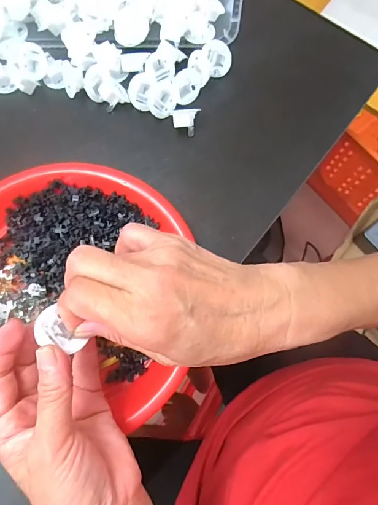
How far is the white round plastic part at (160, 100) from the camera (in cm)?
35.1
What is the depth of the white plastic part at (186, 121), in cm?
34.3
